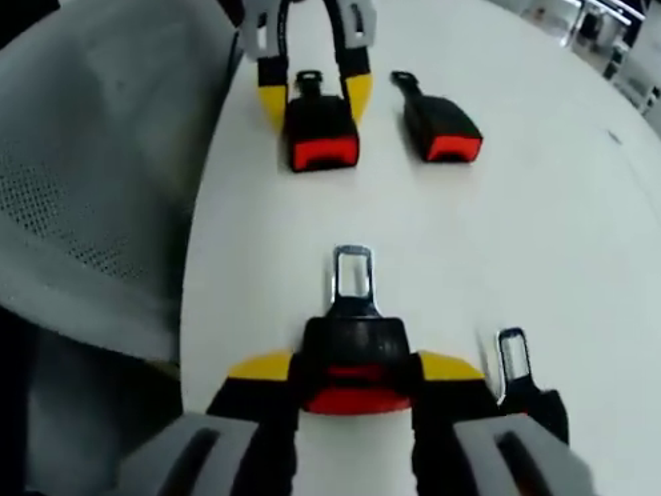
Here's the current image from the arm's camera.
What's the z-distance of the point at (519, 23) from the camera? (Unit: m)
0.671 metres.
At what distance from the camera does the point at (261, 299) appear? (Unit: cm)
15.4 centimetres.
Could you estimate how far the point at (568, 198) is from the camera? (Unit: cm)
19.7 centimetres.
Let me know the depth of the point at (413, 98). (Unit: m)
0.217 metres.
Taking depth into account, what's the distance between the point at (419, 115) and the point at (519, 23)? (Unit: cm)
115.8 centimetres.
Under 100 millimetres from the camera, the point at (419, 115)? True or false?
False.
